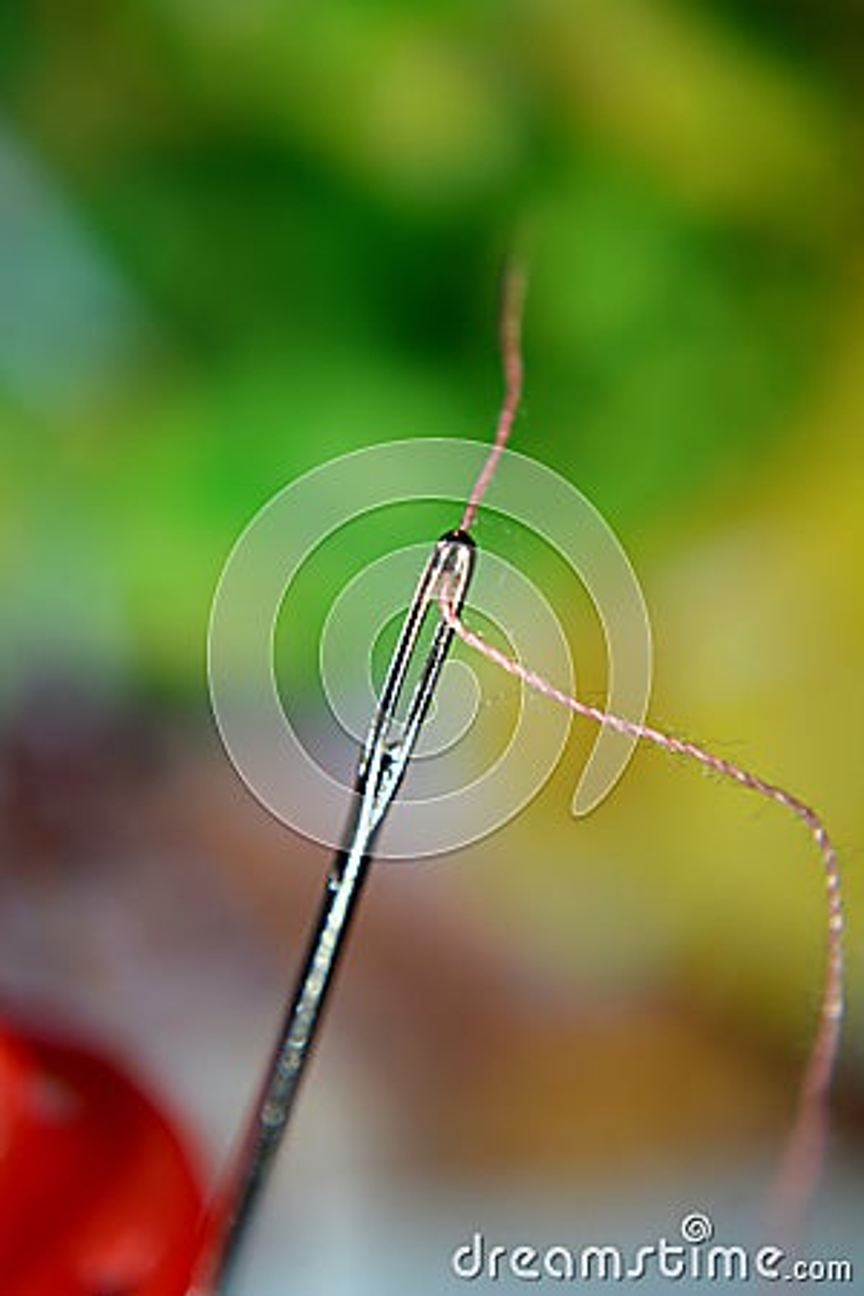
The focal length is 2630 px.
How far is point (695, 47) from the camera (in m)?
0.06
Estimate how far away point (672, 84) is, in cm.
6.2
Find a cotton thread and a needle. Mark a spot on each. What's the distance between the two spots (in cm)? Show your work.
Cotton thread: at (828, 1018), depth: about 5.9 cm
Needle: at (347, 888), depth: about 5.0 cm
Difference across the image: about 1.1 cm
Depth difference = 5.9 - 5.0 = 0.9 cm
Distance = sqrt(difference across the image^2 + depth difference^2) = sqrt(1.1^2 + 0.9^2) = 1.4 cm
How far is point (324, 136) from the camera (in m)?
0.06
